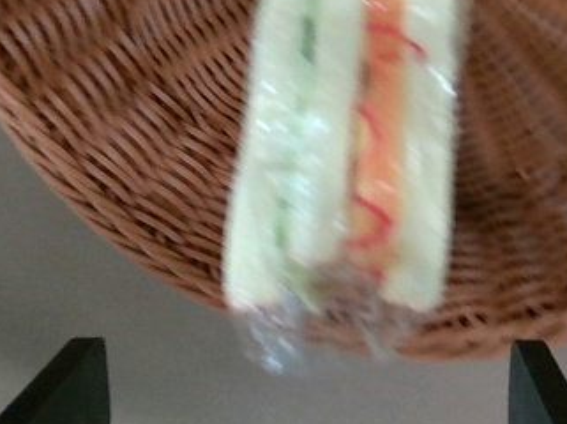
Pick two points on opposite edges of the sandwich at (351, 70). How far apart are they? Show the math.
Actual span ~ 5.1 cm
Endpoints: (250, 64), (456, 78)
Span in the image = sqrt((456 - 250)**2 + (78 - 64)**2) = 206 px
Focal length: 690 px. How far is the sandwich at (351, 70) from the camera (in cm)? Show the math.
Depth = focal length * actual span / span in the image = 690 * 5.1 / 206 = 17.1 cm
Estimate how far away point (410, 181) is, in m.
0.161
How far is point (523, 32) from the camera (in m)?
0.238
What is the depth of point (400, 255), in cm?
15.8
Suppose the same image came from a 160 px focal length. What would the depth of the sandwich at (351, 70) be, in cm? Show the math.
Depth = focal length * actual span / span in the image = 160 * 5.1 / 206 = 4.0 cm
